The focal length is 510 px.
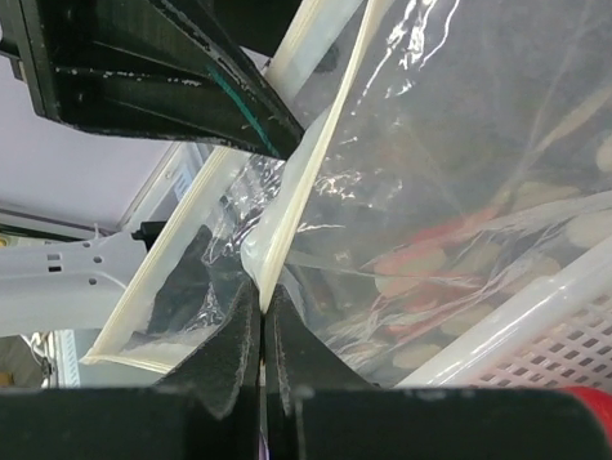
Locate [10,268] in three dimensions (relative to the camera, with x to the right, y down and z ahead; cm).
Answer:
(-19.8, 2.6, 32.4)

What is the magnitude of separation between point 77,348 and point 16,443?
85.2 cm

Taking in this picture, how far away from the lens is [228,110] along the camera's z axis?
6.26 inches

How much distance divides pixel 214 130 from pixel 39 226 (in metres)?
0.63

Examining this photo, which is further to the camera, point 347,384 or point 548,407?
point 347,384

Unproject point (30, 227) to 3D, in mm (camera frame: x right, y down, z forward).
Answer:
(-387, -4, 681)

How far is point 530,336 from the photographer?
0.751ft

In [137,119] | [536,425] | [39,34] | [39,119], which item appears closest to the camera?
[536,425]

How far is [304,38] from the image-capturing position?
0.519ft

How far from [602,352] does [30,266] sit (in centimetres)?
34.1

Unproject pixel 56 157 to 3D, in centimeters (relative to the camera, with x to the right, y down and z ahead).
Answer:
(-32.9, -9.5, 63.9)

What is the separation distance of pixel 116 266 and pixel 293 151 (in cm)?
23.5

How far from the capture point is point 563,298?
219 mm

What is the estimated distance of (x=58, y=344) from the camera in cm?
84.5

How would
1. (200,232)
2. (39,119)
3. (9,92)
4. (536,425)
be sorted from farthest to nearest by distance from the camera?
(39,119) > (9,92) > (200,232) > (536,425)

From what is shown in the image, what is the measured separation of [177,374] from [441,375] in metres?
0.19

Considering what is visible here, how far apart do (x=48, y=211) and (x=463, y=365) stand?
2.117ft

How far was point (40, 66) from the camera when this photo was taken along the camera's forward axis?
145 mm

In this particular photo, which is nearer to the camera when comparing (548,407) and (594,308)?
(548,407)

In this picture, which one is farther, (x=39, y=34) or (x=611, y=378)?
(x=611, y=378)

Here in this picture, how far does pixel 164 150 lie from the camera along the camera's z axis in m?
0.70

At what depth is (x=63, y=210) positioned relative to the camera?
0.71 metres

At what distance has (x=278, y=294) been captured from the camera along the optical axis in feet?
0.43
